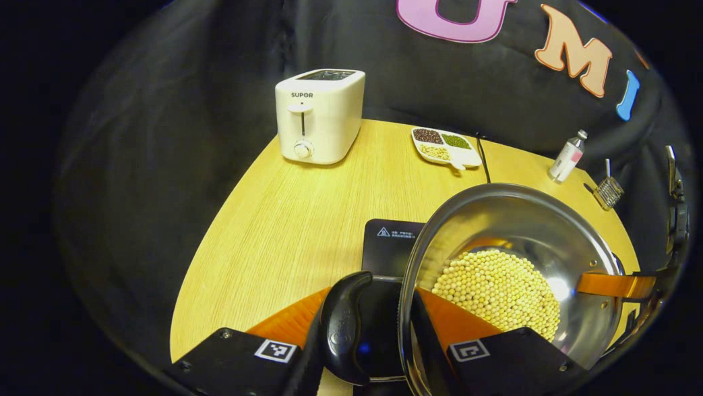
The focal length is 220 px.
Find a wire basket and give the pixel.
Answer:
[608, 191]

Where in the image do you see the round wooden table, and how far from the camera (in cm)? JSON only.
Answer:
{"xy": [292, 223], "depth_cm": 29.2}

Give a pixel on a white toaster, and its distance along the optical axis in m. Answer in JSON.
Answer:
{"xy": [319, 115], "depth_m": 0.310}

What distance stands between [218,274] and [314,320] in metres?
0.203

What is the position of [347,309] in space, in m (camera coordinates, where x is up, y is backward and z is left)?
(-0.064, -0.097, 0.003)

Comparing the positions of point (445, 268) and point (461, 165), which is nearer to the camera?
point (445, 268)

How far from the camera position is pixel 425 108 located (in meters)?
0.545

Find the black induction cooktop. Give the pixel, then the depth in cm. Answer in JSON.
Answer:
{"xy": [390, 250], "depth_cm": 20.9}

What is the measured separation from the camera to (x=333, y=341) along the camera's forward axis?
79 millimetres

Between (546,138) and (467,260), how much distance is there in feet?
2.128

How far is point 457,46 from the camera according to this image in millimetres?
372

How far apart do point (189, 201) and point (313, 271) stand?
30.4cm

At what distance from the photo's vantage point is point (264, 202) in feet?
1.051

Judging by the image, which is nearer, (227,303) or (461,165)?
(227,303)

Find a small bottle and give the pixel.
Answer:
(567, 156)

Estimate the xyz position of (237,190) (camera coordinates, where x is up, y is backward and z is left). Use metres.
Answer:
(0.015, -0.337, 0.198)

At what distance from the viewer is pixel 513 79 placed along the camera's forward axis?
0.376m

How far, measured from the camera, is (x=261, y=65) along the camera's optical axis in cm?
41.3

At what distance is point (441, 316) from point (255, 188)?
341 mm

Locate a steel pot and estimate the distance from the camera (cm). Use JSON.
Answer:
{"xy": [522, 223], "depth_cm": 17.1}

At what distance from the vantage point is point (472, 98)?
0.473 metres

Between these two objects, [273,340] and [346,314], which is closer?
[273,340]

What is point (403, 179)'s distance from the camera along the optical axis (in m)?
0.370
